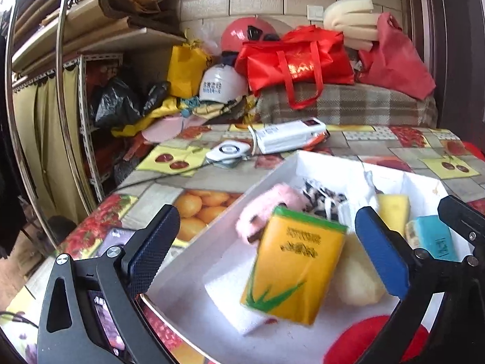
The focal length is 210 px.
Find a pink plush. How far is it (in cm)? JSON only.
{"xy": [266, 204], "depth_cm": 18.5}
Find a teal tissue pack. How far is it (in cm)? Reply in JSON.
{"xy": [434, 237], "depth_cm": 14.2}
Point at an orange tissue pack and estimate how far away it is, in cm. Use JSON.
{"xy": [294, 266], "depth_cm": 11.4}
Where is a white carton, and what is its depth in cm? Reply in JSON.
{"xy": [287, 135], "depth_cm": 44.0}
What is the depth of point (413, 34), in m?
0.733
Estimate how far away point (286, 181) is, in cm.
32.1
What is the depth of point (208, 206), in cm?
27.4
